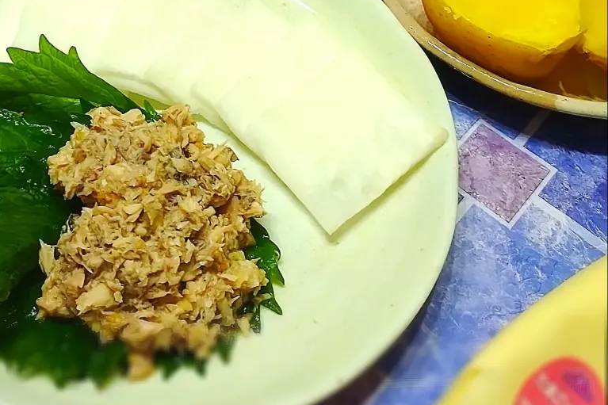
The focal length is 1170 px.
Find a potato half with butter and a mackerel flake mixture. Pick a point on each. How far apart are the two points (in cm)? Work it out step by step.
Potato half with butter: at (500, 1), depth ≈ 44.2 cm
Mackerel flake mixture: at (153, 235), depth ≈ 40.2 cm
Difference across the image ≈ 15.3 cm
Depth difference = 44.2 - 40.2 = 4.0 cm
Total distance = √(difference across the image² + depth difference²) = √(15.3² + 4.0²) = 15.8 cm
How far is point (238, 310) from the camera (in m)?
0.403
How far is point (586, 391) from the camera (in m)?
0.321
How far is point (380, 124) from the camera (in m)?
0.429
